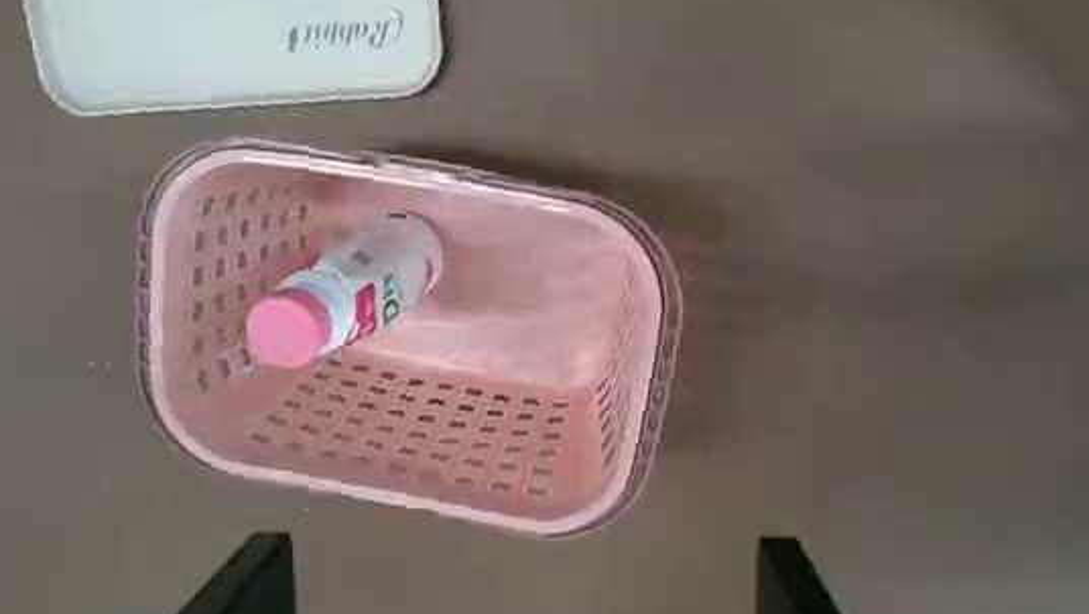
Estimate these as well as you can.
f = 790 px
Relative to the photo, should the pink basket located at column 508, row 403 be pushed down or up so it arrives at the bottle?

up

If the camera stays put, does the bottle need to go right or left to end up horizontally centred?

right

